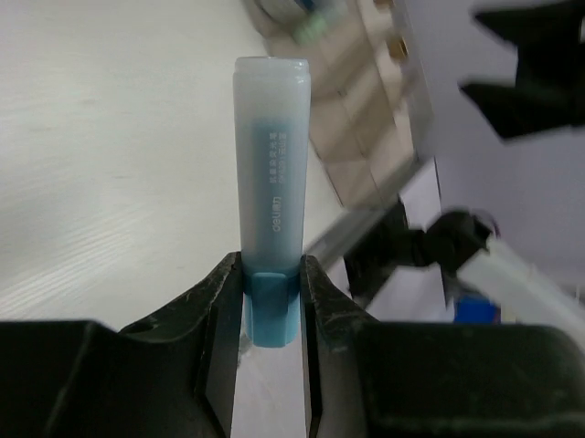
So how far is the spot at pixel (547, 175) from the highlighter at (271, 174)? Roughly is fine. Say it as you would aloud. Seven hundred twenty-five millimetres
So how far is the spot at pixel (65, 285) from the spot at pixel (160, 198)? Roughly is fine. Say it as you would aloud. Ninety millimetres
So how far is the spot at pixel (62, 184) from the spot at pixel (557, 256)? Roughly is fine. Say it as you would aloud. Eight hundred forty-four millimetres
So how far is the spot at pixel (432, 118) from the spot at pixel (126, 33)? Roughly is fine. Say it as you would aloud. Six hundred seven millimetres
Quick one: the spot at pixel (62, 184) nearer the lens than the highlighter at (271, 174)? (Y/N) N
